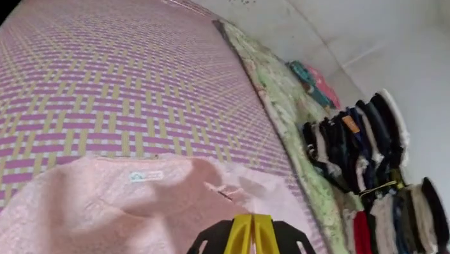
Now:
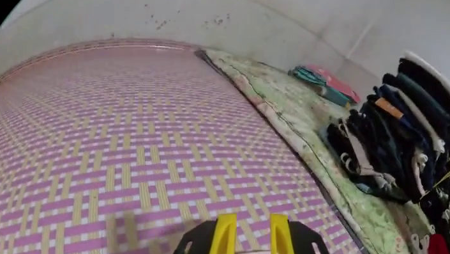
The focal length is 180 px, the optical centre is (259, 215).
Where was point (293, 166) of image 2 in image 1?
[275, 142]
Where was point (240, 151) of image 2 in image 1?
[246, 123]
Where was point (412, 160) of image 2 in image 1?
[356, 162]
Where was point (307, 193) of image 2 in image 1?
[281, 162]
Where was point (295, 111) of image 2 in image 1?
[284, 103]
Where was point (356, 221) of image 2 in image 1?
[308, 187]
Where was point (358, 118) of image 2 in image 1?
[327, 124]
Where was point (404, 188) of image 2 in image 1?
[347, 179]
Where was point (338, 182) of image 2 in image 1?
[302, 161]
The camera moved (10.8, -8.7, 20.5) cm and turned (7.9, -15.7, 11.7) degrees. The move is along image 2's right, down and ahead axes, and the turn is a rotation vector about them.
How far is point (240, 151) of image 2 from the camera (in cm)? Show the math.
In image 1: (246, 123)
Lens distortion: too large to triangulate
Estimated depth: about 41.7 cm
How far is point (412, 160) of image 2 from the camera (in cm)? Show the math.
In image 1: (356, 162)
Lens distortion: too large to triangulate
Estimated depth: about 41.3 cm
